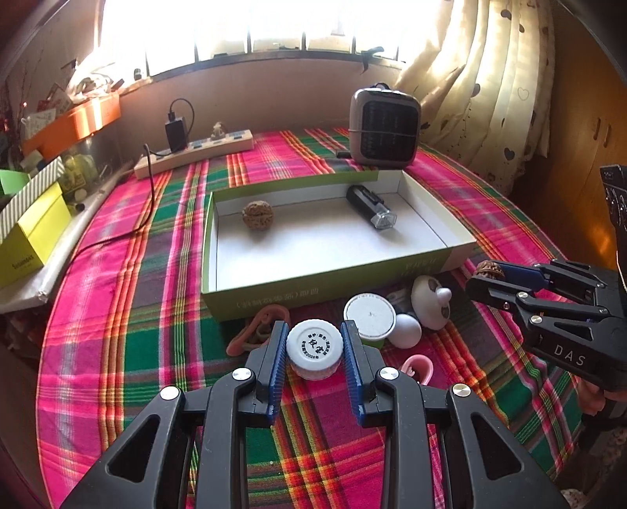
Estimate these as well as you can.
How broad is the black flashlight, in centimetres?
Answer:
2.9cm
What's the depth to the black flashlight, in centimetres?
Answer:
24.7cm
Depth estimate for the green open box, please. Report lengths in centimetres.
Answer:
16.5cm
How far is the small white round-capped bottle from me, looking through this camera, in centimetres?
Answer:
10.6cm
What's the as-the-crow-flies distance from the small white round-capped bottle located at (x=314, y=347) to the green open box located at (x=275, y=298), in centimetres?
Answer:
6.7cm
